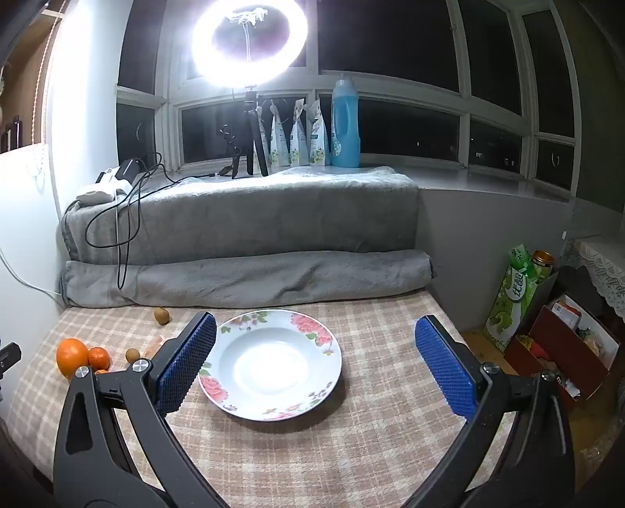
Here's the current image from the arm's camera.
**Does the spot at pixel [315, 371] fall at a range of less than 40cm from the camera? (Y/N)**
Y

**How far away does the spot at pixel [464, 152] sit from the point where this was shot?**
112.6cm

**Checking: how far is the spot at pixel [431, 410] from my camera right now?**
20.5cm

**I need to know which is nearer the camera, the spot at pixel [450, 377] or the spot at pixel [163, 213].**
The spot at pixel [450, 377]

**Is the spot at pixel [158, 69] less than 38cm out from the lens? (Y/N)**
N

